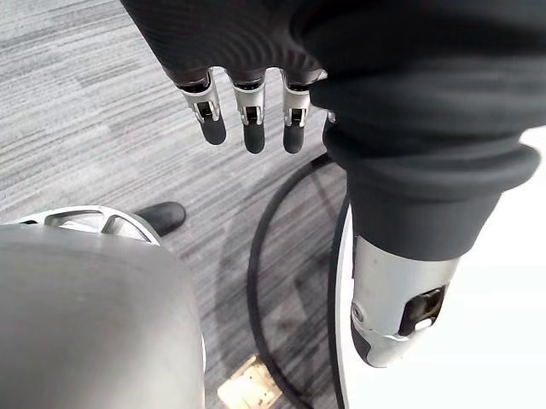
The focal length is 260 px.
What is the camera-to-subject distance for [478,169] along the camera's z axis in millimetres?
50

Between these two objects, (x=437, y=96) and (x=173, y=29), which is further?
(x=173, y=29)

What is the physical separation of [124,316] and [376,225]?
13.1 cm

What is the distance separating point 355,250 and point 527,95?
51 millimetres

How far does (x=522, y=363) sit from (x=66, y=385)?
27.6 cm

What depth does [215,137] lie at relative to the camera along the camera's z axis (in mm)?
187

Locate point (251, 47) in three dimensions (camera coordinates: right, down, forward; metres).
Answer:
(-0.009, -0.051, 0.079)

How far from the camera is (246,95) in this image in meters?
0.15

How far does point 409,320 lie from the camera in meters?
0.08

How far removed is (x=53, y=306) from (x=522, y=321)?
309 mm

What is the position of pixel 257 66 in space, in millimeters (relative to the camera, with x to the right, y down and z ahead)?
(-8, -53, 93)

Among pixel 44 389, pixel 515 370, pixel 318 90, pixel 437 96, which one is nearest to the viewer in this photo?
pixel 437 96

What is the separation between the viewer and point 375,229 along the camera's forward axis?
2.54 inches

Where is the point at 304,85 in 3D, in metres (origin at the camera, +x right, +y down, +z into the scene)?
(0.012, -0.063, 0.129)

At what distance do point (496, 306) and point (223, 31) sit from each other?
26.6 cm

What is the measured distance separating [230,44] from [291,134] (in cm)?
10.4

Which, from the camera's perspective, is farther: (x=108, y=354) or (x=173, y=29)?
(x=108, y=354)

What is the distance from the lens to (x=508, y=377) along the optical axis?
183 mm

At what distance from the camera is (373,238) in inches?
2.62

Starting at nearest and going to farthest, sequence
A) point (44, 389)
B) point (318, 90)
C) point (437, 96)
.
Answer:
point (437, 96), point (318, 90), point (44, 389)

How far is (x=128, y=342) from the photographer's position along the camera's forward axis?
120 millimetres

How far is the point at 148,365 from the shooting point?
120mm

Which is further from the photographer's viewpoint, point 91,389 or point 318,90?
point 91,389
